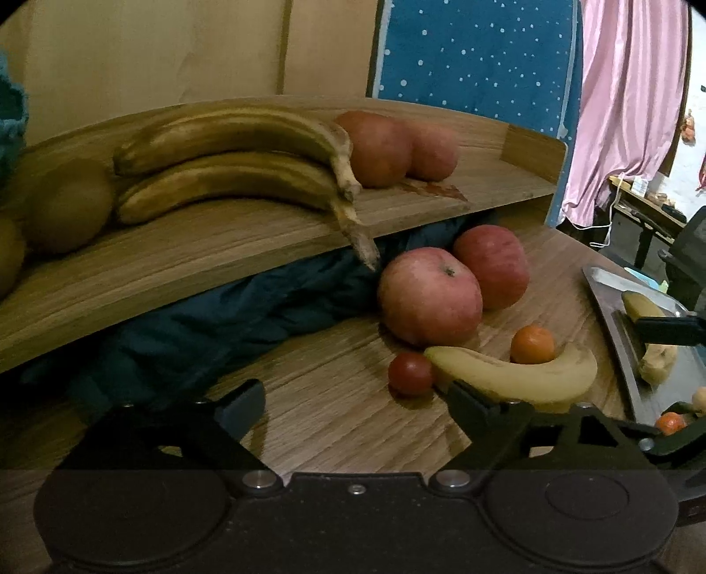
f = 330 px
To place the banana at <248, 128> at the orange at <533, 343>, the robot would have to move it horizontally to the right in the image.
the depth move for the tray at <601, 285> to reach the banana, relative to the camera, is closer
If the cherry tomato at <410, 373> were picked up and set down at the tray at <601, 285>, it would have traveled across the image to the right.
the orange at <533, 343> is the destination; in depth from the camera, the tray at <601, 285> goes closer
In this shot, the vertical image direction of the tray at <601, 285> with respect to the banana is down.
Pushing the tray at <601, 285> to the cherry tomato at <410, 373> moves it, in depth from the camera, closer
